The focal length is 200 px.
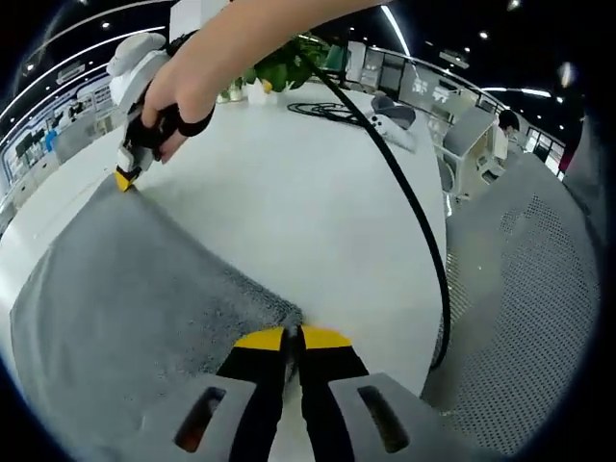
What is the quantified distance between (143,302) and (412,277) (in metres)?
0.225

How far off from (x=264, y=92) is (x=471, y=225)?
65.7 centimetres

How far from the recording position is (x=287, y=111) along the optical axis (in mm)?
511

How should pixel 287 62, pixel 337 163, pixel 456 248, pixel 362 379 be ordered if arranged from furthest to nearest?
1. pixel 287 62
2. pixel 337 163
3. pixel 456 248
4. pixel 362 379

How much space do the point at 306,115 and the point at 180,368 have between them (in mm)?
576

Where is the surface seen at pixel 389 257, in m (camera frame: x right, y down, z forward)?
(0.083, 0.021, 0.180)

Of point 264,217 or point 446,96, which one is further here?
point 446,96

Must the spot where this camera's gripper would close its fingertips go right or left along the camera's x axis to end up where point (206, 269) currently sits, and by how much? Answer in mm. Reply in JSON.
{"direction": "left", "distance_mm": 70}

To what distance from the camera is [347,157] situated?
0.318 metres

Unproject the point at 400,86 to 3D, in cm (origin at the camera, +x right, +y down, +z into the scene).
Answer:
(286.7, -430.0, 421.1)

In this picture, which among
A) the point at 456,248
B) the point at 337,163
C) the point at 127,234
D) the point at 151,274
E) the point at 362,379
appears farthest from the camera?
the point at 337,163

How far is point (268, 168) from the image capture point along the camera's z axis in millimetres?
265

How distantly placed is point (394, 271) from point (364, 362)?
8.6 centimetres

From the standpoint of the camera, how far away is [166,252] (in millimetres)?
144

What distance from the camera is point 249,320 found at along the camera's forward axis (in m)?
0.121

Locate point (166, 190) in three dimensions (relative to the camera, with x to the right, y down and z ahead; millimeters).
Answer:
(-177, -58, 219)

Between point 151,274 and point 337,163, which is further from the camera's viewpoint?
point 337,163

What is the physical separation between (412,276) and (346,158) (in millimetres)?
222

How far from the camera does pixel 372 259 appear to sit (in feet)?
0.579

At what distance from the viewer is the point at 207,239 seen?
6.82 inches

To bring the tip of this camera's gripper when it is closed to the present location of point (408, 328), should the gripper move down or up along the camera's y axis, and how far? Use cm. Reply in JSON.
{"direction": "down", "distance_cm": 2.3}

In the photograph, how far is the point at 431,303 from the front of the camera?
0.147 meters

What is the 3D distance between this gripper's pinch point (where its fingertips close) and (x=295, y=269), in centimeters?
4.5

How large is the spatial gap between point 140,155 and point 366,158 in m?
0.335

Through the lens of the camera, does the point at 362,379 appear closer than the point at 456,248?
Yes

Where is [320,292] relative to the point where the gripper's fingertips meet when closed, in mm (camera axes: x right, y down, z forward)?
(17, -7, 26)

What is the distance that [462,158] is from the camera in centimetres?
74.0
